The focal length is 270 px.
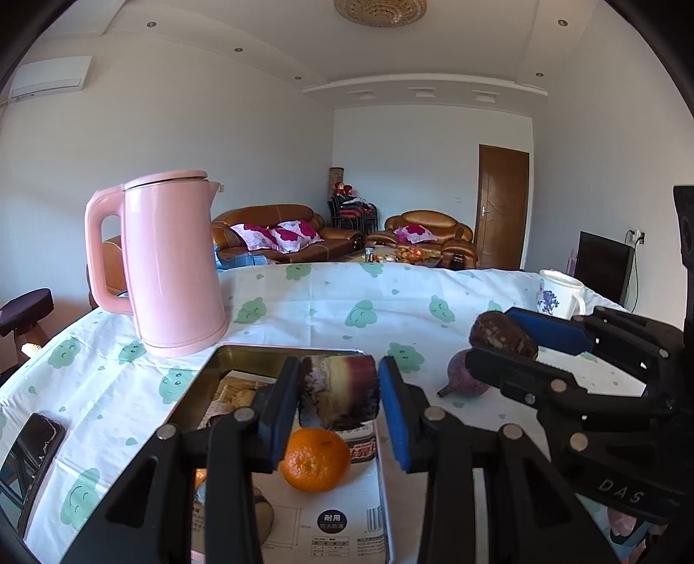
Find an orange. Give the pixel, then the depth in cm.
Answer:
(314,459), 14.0 cm

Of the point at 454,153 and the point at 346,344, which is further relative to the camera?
the point at 454,153

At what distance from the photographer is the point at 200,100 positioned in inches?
75.77

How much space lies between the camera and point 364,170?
14.040ft

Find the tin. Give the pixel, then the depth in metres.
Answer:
(277,352), 0.249 metres

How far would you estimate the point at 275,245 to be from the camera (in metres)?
2.480

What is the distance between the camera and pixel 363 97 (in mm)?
3477

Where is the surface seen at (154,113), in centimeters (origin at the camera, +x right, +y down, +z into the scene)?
(-171.8, -170.2, 155.4)

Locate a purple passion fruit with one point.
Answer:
[464,379]

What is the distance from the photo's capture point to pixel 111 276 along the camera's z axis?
1036 millimetres

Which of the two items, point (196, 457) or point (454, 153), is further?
point (454, 153)

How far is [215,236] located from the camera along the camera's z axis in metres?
2.294

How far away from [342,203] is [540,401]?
4.336 meters

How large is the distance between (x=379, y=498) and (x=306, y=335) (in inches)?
9.59

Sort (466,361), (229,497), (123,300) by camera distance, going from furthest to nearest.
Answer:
(123,300) > (466,361) > (229,497)

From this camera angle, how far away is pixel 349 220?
4024mm

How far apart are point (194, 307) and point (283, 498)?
250 millimetres

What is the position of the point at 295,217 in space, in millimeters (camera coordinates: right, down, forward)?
(-581, -1038, 3322)

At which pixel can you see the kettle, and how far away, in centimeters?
[171, 264], 27.2 centimeters

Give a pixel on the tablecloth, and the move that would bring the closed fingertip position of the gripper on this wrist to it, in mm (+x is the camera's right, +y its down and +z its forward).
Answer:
[303, 303], offset (-57, -23, 294)

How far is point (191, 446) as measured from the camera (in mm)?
63

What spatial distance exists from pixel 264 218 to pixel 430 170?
2.786 metres
